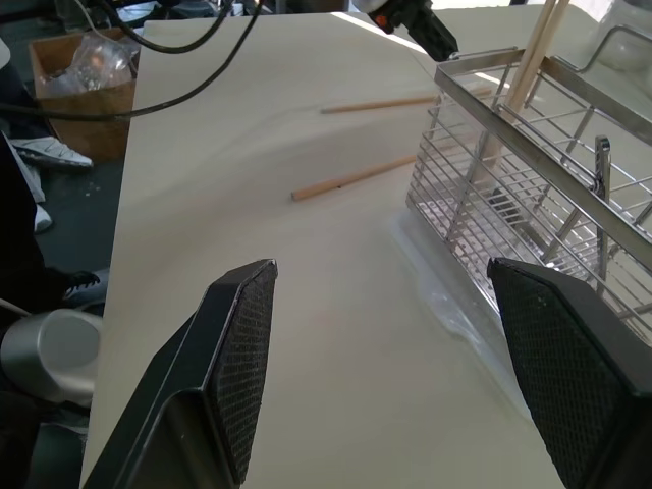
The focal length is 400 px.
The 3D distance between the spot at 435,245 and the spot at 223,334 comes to 30 cm.
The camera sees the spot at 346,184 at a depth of 39 cm.
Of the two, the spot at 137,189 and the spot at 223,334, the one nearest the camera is the spot at 223,334.
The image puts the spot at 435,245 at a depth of 35 cm.
